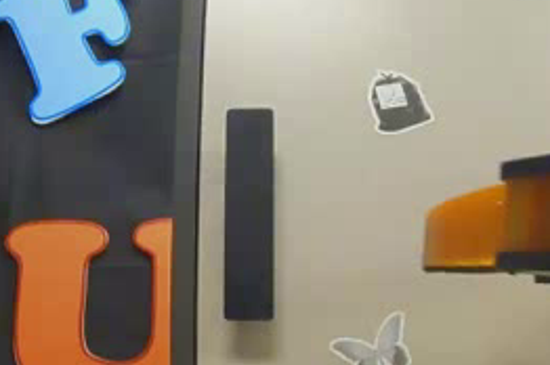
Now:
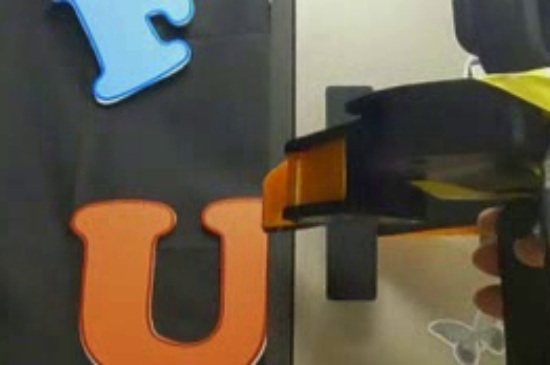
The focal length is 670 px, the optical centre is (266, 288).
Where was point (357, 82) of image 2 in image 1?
[264, 105]
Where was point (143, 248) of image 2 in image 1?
[76, 267]
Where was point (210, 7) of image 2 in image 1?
[146, 27]
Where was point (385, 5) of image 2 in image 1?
[298, 26]
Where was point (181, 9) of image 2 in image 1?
[117, 29]
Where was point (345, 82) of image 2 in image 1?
[247, 105]
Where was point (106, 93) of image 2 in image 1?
[41, 113]
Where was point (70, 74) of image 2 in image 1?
[7, 93]
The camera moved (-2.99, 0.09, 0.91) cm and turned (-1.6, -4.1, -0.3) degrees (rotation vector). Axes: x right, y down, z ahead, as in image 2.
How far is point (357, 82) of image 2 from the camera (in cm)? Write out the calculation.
In image 1: (264, 105)
Lens distortion: too large to triangulate
Depth ≈ 41.0 cm
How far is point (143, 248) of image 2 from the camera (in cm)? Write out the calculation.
In image 1: (76, 267)
Lens distortion: too large to triangulate
Depth ≈ 89.4 cm
